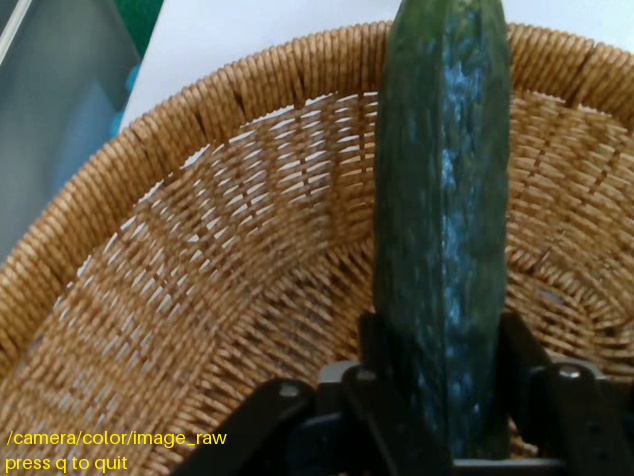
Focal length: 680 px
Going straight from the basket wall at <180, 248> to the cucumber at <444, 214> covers 12.0cm.
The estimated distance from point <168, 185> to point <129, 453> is 9.3cm.
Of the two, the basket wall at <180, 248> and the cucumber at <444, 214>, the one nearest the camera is the cucumber.
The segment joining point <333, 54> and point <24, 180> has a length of 45.7cm.
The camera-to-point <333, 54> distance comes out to 23.1cm.
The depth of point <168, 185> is 23.1cm.
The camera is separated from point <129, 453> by 23.5cm.
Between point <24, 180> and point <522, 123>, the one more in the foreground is point <522, 123>.
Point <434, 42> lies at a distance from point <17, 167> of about 52.3cm.
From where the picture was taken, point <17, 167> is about 59.2cm away.
